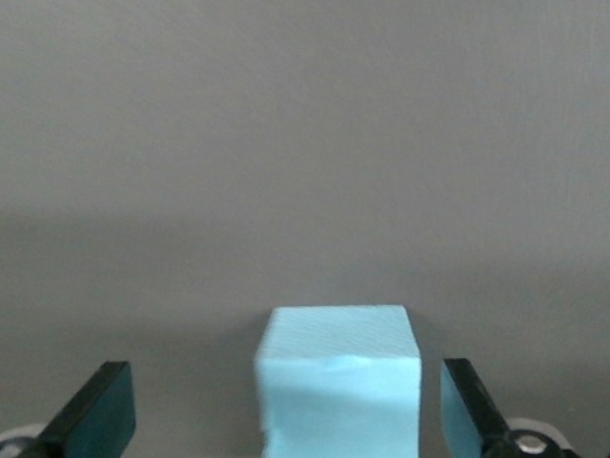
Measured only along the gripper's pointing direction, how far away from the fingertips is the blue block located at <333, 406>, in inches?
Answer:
1.3 in
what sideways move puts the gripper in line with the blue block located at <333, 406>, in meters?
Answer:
0.014 m to the right
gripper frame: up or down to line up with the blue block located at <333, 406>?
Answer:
down
